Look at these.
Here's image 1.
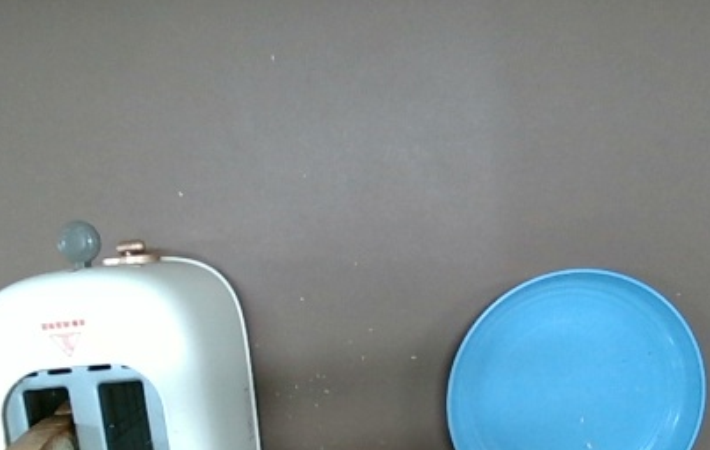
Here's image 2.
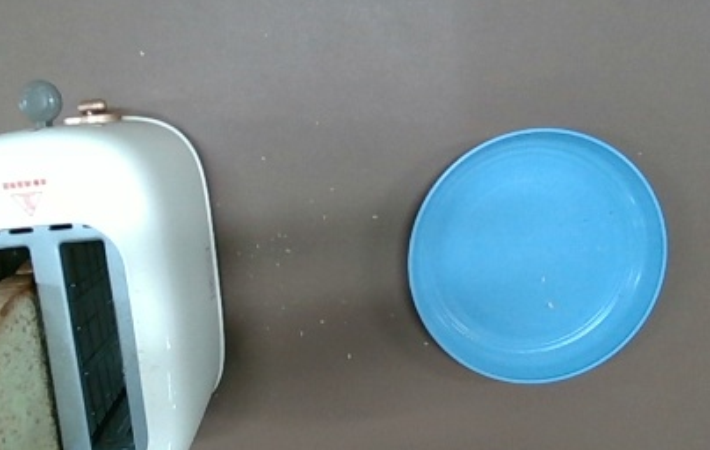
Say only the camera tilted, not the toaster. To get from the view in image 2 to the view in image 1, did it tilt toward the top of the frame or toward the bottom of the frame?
toward the top of the frame
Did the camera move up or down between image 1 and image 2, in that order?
down
